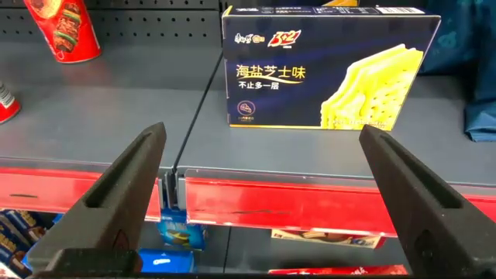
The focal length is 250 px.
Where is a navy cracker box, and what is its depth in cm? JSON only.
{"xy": [322, 61], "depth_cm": 21.3}
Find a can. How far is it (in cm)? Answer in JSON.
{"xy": [60, 15], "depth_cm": 34.6}
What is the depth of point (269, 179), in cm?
21.2
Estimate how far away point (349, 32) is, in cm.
19.8
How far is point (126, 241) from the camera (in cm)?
7.9
